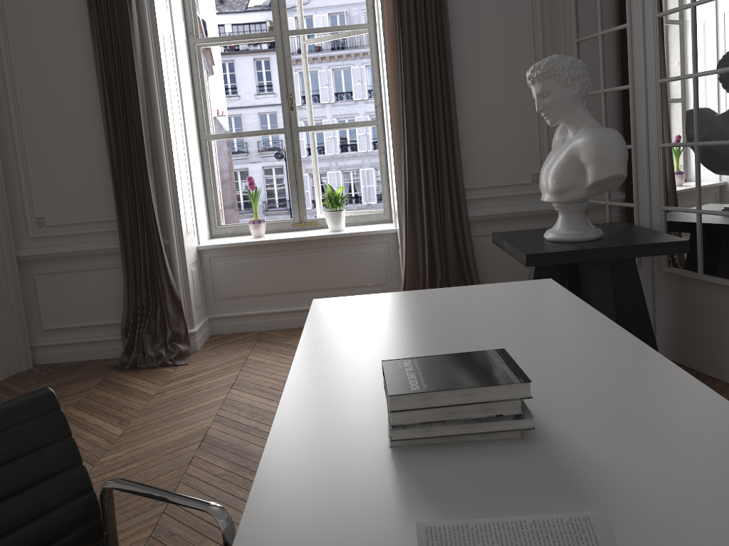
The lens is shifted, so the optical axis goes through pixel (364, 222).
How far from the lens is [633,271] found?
10.6 ft

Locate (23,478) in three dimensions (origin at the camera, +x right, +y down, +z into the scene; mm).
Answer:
(-558, 420, 1031)

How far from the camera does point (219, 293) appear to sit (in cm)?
472

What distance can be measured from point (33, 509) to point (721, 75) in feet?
10.2

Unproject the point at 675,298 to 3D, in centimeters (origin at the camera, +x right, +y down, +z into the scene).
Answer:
(166, 41, 335)

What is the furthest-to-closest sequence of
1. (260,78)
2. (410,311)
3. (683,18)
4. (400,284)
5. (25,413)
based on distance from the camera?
1. (260,78)
2. (400,284)
3. (683,18)
4. (410,311)
5. (25,413)

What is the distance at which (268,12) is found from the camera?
756 cm

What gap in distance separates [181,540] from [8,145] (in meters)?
3.16

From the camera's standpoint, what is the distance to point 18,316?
13.9 feet

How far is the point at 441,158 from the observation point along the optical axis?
410 centimetres

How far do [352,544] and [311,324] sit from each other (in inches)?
45.6

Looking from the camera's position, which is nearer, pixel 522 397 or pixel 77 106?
pixel 522 397

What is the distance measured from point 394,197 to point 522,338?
9.36 feet

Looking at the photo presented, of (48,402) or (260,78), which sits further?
(260,78)

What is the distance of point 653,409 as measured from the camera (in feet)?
3.96

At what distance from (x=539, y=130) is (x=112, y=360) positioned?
331 cm

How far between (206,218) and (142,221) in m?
0.79

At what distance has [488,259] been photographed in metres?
4.34

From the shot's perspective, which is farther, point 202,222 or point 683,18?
point 202,222

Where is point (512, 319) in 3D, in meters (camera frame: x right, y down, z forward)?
(0.44, 0.29, 1.88)

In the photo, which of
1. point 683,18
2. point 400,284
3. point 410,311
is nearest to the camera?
point 410,311

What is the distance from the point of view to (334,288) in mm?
4722

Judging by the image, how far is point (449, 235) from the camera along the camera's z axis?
4.19 meters
